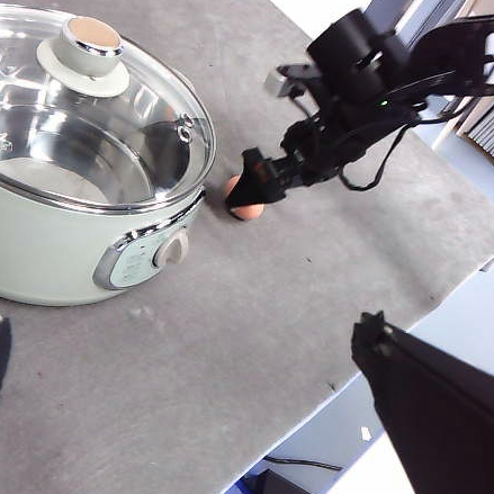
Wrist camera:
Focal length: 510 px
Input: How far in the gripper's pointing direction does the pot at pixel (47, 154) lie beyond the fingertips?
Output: 40.0 centimeters
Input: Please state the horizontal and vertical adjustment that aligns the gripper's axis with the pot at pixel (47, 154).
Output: left: 14.0 centimeters; down: 4.0 centimeters
